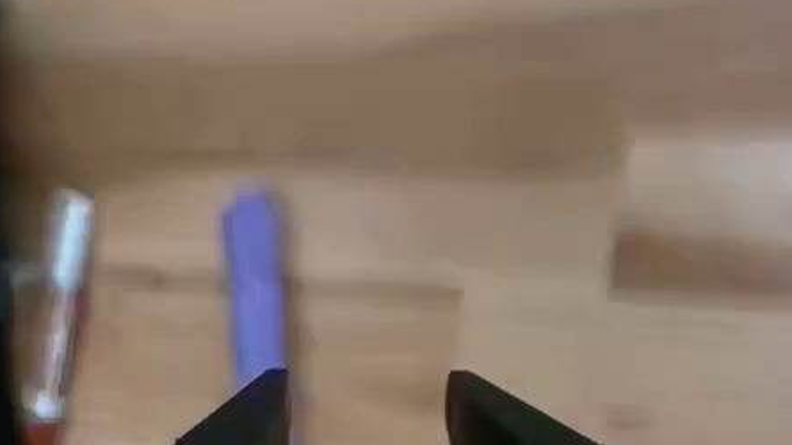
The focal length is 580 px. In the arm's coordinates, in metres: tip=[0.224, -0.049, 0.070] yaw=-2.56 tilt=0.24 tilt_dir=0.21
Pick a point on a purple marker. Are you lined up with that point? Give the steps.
Purple marker: at (253, 214)
Spot straight below the gripper: (412, 300)
Gap right in the picture ~ -0.047 m
Gap up in the picture ~ 0.027 m
Picture right, in the arm's axes = (cos(yaw), sin(yaw)) = (cos(-2.56), sin(-2.56)) = (-0.836, -0.549)
Picture up, in the arm's axes = (-sin(yaw), cos(yaw)) = (0.549, -0.836)
Move = gap right * picture right + gap up * picture up = -0.047 * (-0.836, -0.549) + 0.027 * (0.549, -0.836) = (0.054, 0.003) m
Target = tip + move = (0.224, -0.049) + (0.054, 0.003) = (0.278, -0.046) m
Length of the move = sqrt(0.054**2 + 0.003**2) = 0.054 m
Lined up (within 0.02 m)? 0.054 >= 0.02, so no
